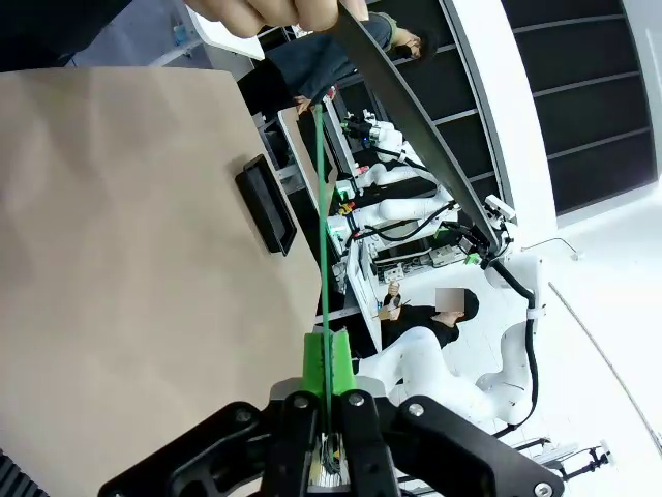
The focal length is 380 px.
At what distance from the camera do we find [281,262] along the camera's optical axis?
2.492ft

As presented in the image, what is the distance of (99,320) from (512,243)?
88.9cm

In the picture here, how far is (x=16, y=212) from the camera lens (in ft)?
0.711

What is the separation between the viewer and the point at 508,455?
0.081m

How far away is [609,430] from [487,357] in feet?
5.704

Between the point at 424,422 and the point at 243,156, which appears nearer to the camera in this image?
the point at 424,422

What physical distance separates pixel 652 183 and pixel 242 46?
18.180 ft

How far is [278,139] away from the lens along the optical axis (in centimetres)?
203.3

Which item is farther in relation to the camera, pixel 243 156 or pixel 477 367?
pixel 477 367

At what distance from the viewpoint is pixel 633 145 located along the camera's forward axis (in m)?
3.673

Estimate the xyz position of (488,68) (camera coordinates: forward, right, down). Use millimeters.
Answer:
(3758, 1850, -2165)

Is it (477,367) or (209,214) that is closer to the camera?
(209,214)

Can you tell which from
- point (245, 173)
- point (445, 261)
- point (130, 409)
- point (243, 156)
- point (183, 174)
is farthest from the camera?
point (445, 261)

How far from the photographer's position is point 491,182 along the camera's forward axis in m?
4.704

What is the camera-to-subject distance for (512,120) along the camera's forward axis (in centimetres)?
396.7

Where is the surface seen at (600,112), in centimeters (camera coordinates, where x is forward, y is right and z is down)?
(362.0, 339.9, -178.4)

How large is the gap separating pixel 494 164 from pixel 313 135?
125.69 inches

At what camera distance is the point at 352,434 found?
9.0cm

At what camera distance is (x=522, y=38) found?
11.419 feet

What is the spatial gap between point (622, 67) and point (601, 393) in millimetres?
3918

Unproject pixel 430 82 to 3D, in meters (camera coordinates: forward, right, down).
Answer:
(4.188, 1.235, -2.114)

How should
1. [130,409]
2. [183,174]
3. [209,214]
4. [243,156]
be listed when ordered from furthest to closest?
[243,156] > [209,214] > [183,174] > [130,409]

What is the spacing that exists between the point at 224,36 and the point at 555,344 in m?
3.432
